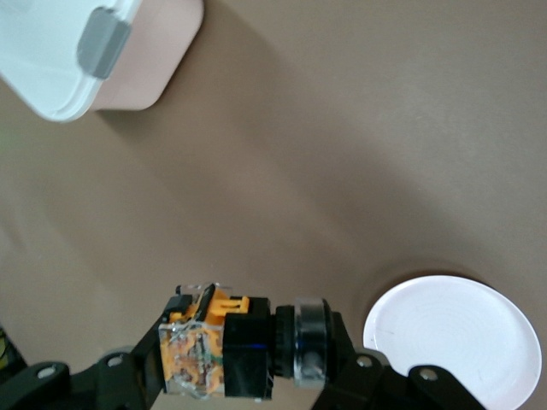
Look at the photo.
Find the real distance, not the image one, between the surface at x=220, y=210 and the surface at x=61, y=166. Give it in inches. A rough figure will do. 13 in
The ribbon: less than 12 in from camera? Not visible
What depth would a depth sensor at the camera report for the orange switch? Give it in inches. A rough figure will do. 5 in
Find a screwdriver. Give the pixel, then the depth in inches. No screwdriver in view
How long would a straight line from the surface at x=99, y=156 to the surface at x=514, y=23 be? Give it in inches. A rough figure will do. 23 in
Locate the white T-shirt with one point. No white T-shirt in this image
